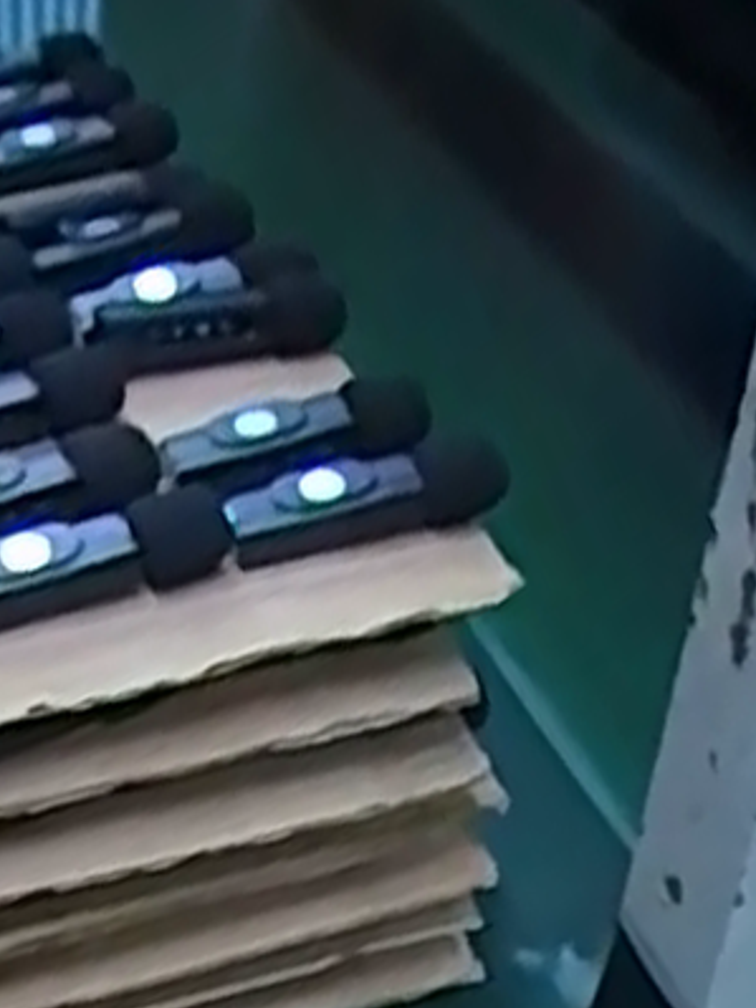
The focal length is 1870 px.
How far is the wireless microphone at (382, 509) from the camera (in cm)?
41.5
